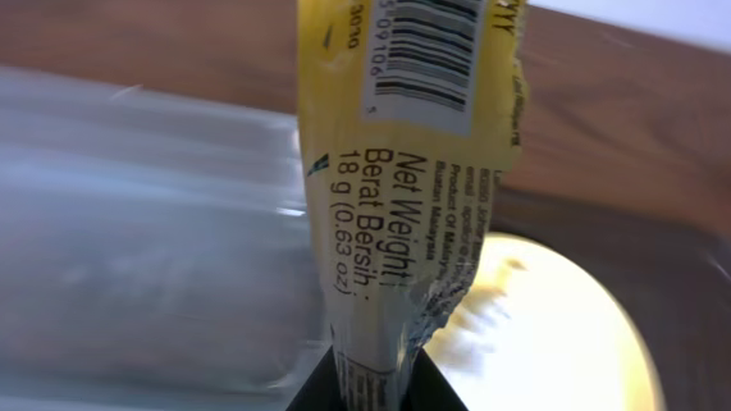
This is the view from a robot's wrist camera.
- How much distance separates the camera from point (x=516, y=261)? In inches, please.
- 10.3 in
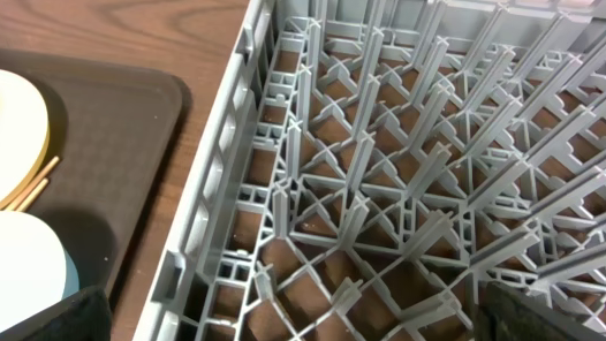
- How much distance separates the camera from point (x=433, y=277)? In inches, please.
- 11.7 in
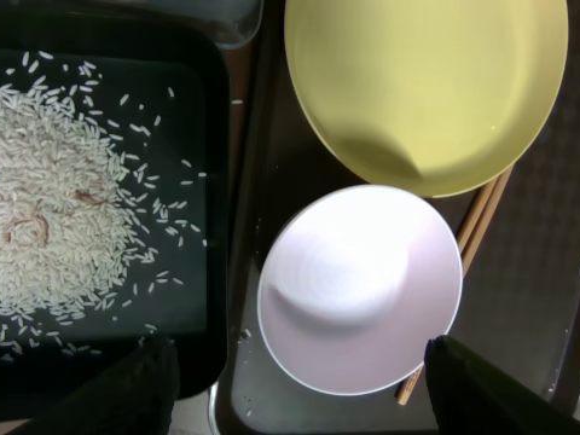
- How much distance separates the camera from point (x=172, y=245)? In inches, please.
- 9.2 in
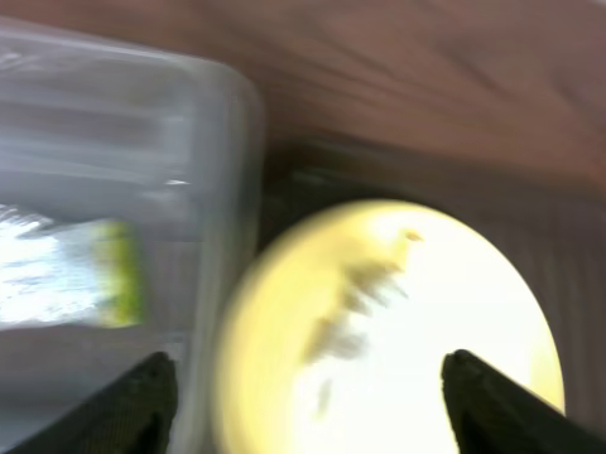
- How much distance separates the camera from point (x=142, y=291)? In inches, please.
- 8.2 in
